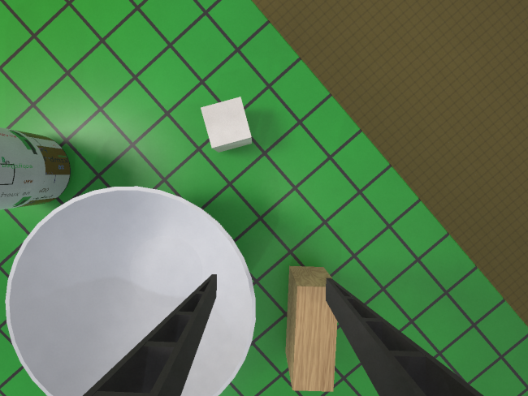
Query: How far in front of the tool tip does the can sit along the approach axis, ignoring sideways offset?
Result: Approx. 0.023 meters
Query: Align with the block @ [310, 330]: left or right?
Result: Right
Query: how much the gripper must go left-right, up-down and front-back for touching the cube @ [227, 125]?
Result: Left by 0.037 meters, up by 0.122 meters, forward by 0.048 meters
Query: Is the block @ [310, 330] beyond where the jaws end up after a 0.08 meters advance along their pointing direction?
Result: No
